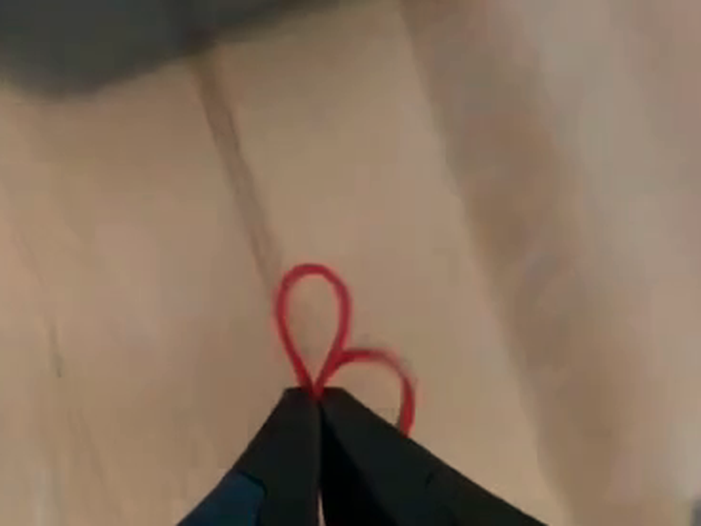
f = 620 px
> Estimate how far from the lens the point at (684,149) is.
5.9 inches
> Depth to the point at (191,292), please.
5.1 inches
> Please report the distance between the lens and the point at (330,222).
5.3 inches
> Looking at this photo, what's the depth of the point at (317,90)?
5.3 inches
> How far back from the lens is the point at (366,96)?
5.4 inches
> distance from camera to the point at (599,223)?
5.7 inches
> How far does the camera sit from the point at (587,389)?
5.7 inches
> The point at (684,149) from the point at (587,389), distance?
2.3 inches
